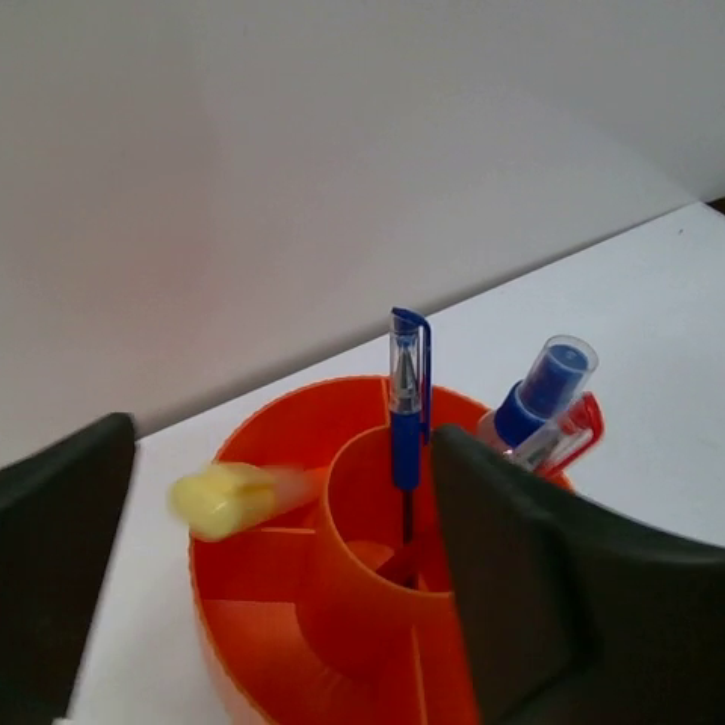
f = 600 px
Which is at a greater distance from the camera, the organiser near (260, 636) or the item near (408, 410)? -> the organiser
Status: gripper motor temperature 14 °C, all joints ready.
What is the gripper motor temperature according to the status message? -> 14 °C
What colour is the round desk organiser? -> The organiser is bright orange-red.
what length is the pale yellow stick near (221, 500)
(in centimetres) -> 4.5 cm
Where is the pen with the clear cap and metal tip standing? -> It is standing in the round central compartment of the organiser.
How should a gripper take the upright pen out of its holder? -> Grip it gently around its upper part and lift it straight up so it clears the rim.
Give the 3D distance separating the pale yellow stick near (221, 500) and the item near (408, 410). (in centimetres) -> 6.7 cm
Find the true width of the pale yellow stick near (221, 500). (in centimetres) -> 2.2 cm
